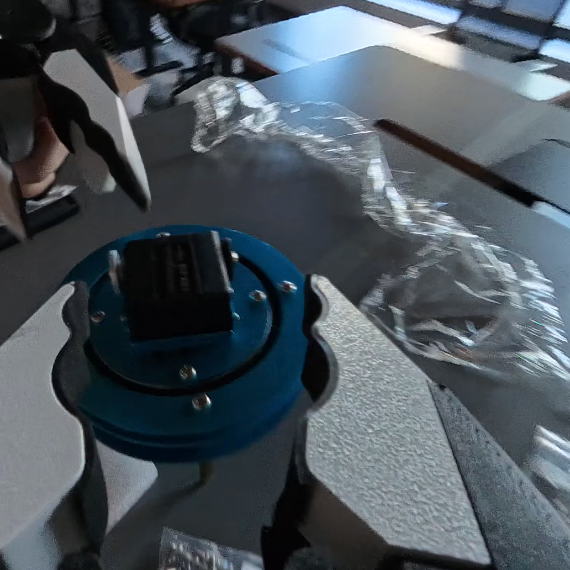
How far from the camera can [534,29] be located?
228.8 cm

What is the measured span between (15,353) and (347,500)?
0.075 metres

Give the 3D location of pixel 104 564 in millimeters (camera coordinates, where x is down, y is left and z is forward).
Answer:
(126, 81, 179)

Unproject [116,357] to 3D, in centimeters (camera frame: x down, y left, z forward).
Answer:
(2.9, 6.9, 16.9)

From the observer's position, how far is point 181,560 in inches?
7.24

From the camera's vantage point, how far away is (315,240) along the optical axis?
0.354m

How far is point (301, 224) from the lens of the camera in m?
0.367

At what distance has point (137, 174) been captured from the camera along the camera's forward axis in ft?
0.670

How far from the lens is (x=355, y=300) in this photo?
31.4 cm

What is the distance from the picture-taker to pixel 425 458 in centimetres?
7.9

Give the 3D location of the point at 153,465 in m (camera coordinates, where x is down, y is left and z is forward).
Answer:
(0.093, 0.067, 0.212)

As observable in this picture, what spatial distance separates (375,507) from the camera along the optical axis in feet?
0.225

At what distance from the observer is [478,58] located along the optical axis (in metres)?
2.083
